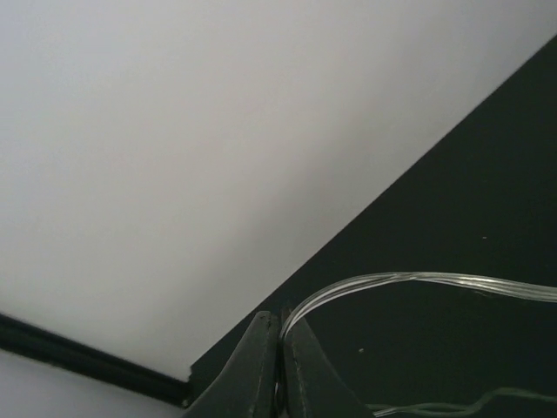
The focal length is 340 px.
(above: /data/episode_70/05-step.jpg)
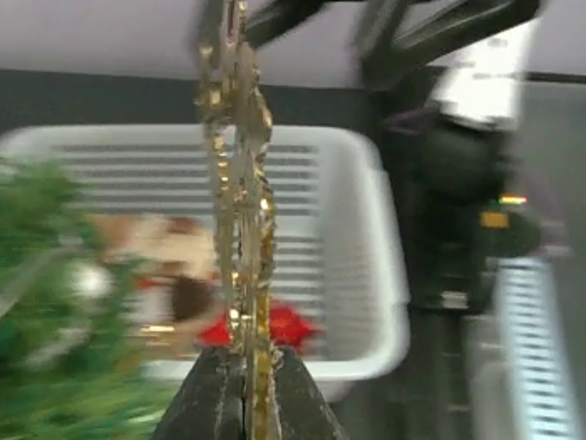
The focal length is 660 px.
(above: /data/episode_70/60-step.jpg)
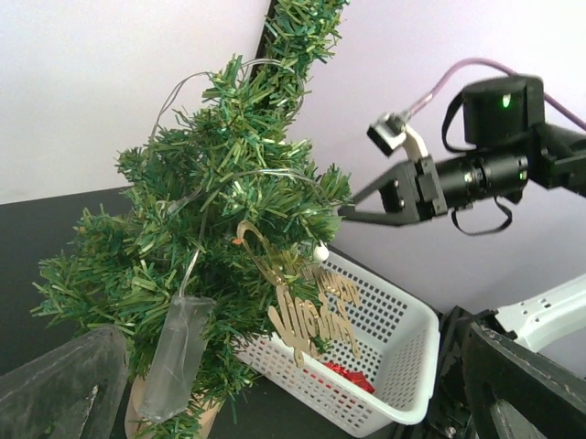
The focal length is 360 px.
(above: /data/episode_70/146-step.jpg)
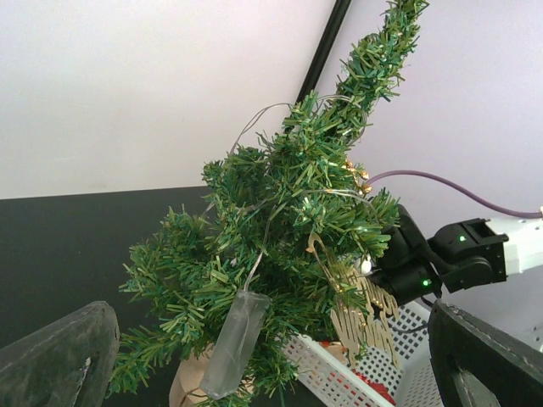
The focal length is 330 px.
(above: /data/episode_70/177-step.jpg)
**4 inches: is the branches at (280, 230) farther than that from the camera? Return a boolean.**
true

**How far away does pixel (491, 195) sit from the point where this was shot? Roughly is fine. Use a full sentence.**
Measured from the camera, pixel (491, 195) is 29 inches away.

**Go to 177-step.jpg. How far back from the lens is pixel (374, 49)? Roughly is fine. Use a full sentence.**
In camera coordinates, pixel (374, 49) has a depth of 9 inches.

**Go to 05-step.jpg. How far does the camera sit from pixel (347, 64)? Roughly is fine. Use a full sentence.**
The photo places pixel (347, 64) at a depth of 18 inches.

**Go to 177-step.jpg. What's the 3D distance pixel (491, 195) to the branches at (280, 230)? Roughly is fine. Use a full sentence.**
Pixel (491, 195) and the branches at (280, 230) sit about 27 inches from each other.

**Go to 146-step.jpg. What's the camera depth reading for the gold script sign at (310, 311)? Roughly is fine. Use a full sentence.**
The range from the camera to the gold script sign at (310, 311) is 9 inches.

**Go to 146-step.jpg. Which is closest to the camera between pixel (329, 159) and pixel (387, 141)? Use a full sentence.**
Pixel (329, 159) and pixel (387, 141) differ in depth, and the closer of them is pixel (387, 141).

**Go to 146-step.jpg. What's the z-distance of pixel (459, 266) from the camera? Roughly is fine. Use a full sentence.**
Pixel (459, 266) is at a depth of 33 inches.

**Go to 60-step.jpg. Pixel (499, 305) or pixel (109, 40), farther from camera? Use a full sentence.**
Of pixel (499, 305) and pixel (109, 40), the more remote from the camera is pixel (109, 40).

